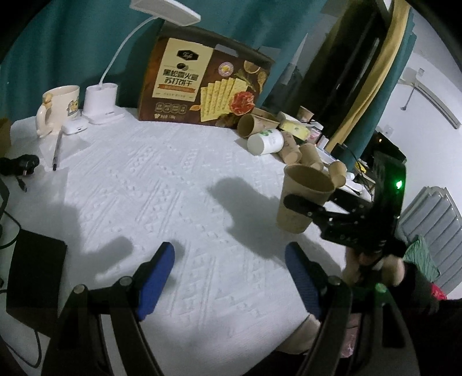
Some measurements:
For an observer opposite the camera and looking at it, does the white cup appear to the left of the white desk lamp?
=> yes
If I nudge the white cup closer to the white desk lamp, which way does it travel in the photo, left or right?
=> left
